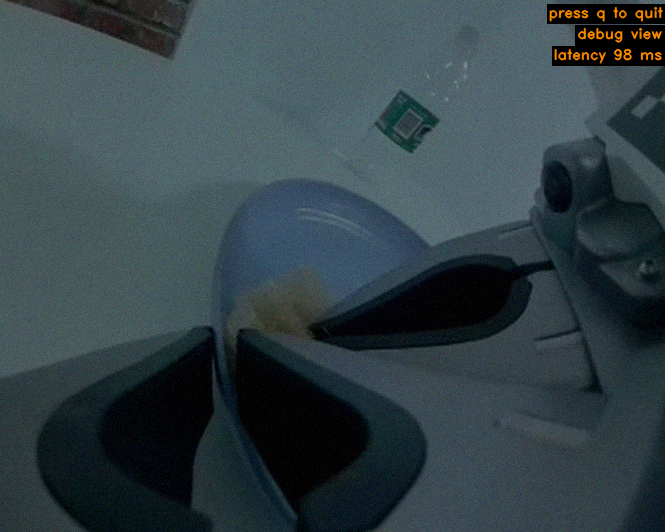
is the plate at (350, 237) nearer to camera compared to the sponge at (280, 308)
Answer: No.
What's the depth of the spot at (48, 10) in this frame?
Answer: Somewhere near 23.0 cm.
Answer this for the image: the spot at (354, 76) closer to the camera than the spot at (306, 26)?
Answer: No.
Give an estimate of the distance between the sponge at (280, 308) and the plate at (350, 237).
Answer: They're about 12.5 cm apart.
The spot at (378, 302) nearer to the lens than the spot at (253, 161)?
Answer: Yes.
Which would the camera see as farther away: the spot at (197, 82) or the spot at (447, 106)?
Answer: I think the spot at (447, 106).
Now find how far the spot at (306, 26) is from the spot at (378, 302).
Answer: About 35.7 cm apart.
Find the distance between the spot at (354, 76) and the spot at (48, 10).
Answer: Around 55.4 cm, point to point.
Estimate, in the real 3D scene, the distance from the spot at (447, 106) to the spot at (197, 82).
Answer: Somewhere around 30.7 cm.
